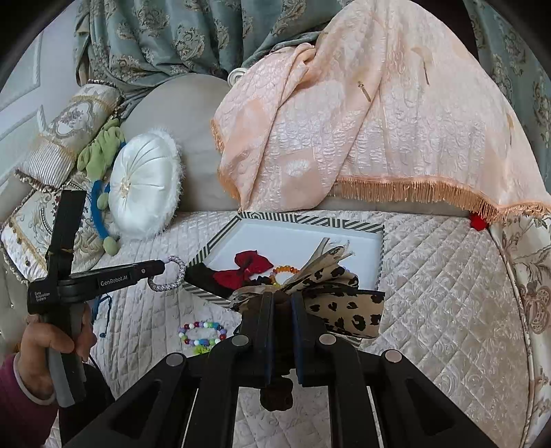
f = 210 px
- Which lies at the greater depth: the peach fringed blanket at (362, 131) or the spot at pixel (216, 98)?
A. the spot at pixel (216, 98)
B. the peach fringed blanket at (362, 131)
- A
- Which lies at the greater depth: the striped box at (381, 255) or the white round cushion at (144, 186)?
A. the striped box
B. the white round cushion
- B
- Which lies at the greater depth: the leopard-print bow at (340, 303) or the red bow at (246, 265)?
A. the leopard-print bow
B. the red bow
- B
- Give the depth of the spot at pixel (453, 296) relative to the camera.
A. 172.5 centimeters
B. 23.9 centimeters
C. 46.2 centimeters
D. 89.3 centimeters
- B
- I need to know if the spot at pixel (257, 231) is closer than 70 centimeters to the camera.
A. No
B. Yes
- B
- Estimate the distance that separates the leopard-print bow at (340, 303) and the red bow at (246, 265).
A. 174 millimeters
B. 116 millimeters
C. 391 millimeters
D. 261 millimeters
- D
